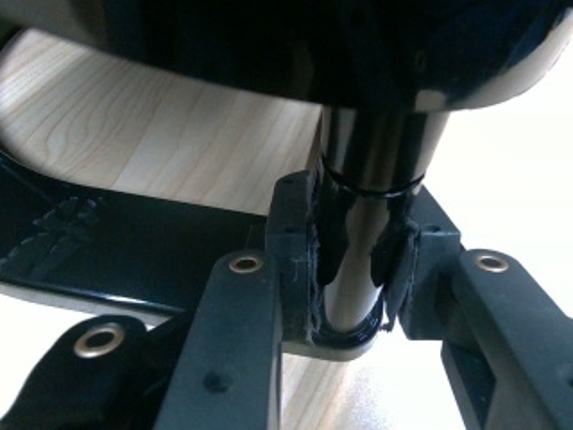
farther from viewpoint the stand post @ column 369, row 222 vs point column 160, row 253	point column 160, row 253
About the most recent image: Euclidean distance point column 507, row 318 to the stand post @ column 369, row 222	0.030 m
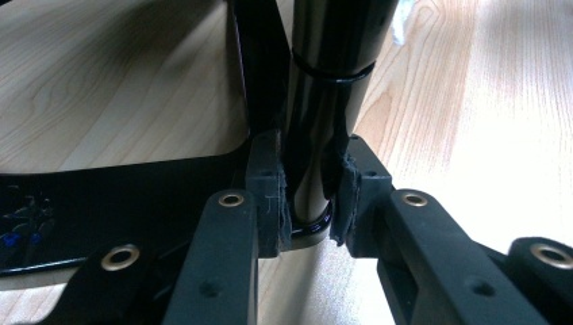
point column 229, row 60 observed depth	0.172 m
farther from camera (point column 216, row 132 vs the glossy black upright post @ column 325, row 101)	point column 216, row 132
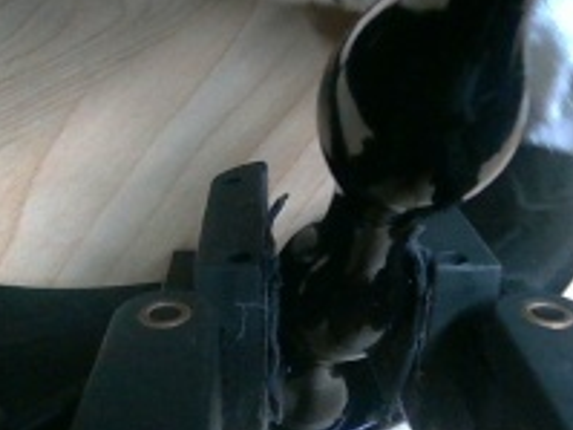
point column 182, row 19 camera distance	0.187 m
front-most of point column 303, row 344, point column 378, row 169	point column 378, row 169
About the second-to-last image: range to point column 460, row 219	0.124 m
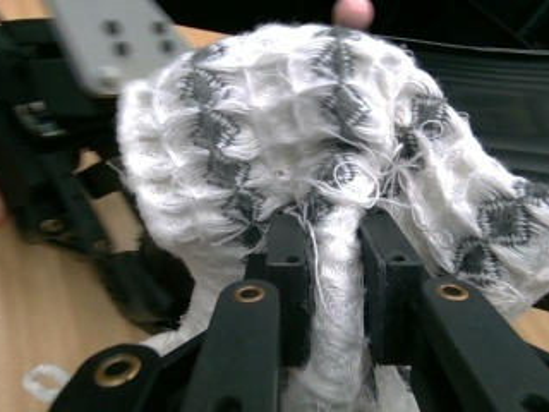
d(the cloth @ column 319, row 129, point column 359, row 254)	0.032 m
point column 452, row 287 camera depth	0.068 m
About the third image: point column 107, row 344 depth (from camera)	0.071 m
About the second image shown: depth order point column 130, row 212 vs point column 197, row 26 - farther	point column 197, row 26
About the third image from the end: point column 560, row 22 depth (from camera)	0.212 m
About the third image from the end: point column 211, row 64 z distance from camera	0.170 m
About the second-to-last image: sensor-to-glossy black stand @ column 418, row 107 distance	0.065 m
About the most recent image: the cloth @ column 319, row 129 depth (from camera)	0.091 m
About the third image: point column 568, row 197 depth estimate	0.154 m
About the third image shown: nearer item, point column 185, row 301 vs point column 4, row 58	point column 185, row 301
